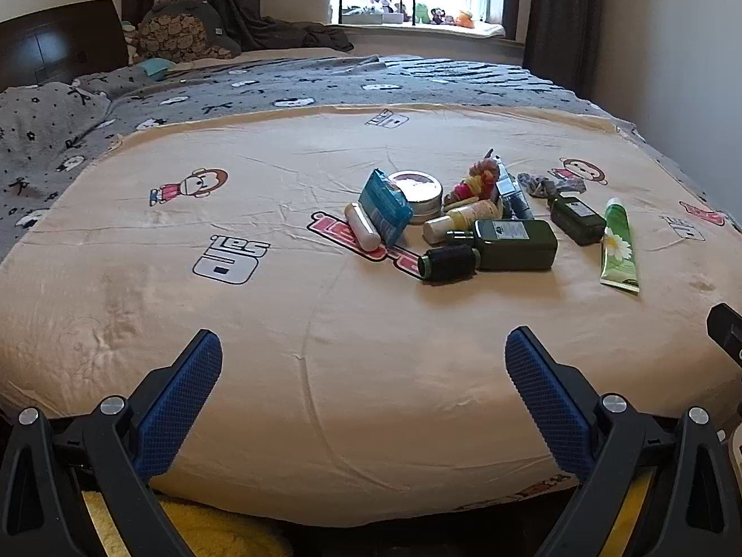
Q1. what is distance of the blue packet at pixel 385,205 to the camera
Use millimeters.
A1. 328mm

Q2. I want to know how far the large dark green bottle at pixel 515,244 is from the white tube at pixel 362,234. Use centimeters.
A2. 14.0cm

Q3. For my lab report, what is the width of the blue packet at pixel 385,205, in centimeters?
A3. 4.2cm

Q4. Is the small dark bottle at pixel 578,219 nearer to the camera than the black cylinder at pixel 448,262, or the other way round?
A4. The black cylinder

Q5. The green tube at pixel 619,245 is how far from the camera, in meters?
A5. 0.311m

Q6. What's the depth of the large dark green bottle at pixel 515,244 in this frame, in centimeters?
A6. 29.1cm

